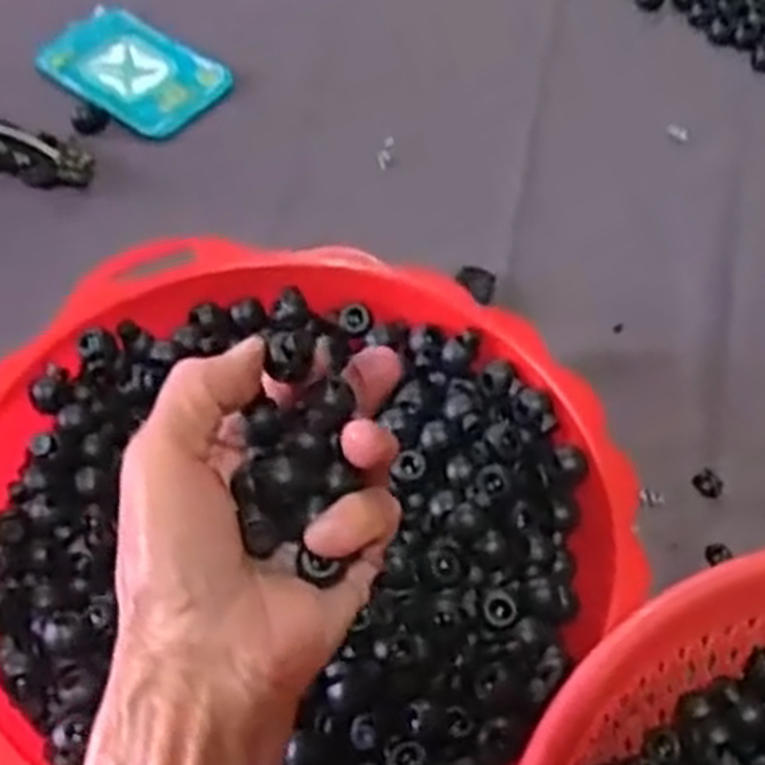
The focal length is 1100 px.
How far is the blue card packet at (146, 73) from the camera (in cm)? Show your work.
Edge pixels: (63, 29), (204, 114)
True span ≈ 9.0 cm
Span in the image = √((204 − 63)² + (114 − 29)²) = 165 px
Depth = focal length × true span / span in the image = 1100 × 9.0 / 165 = 60.0 cm
